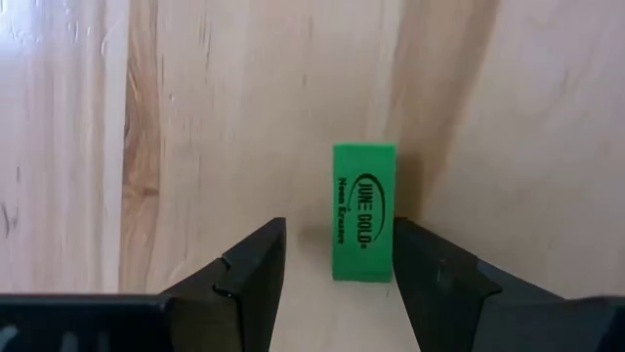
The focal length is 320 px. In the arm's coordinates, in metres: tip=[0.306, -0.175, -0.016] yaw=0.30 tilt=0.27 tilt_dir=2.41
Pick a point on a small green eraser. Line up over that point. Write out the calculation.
Small green eraser: pixel (363, 225)
Where the gripper would land: (343, 233)
Offset right in the picture ~ 0.006 m
Offset up in the picture ~ 0.007 m
Picture right, in the arm's axes = (cos(yaw), sin(yaw)) = (cos(0.30), sin(0.30)) = (0.955, 0.296)
Picture up, in the arm's axes = (-sin(yaw), cos(yaw)) = (-0.296, 0.955)
Move = offset right * picture right + offset up * picture up = 0.006 * (0.955, 0.296) + 0.007 * (-0.296, 0.955) = (0.004, 0.008) m
Target = tip + move = (0.306, -0.175) + (0.004, 0.008) = (0.310, -0.167) m
Distance to move = sqrt(0.004**2 + 0.008**2) = 0.009 m
Lined up already (within 0.02 m)? 0.009 < 0.02, so yes
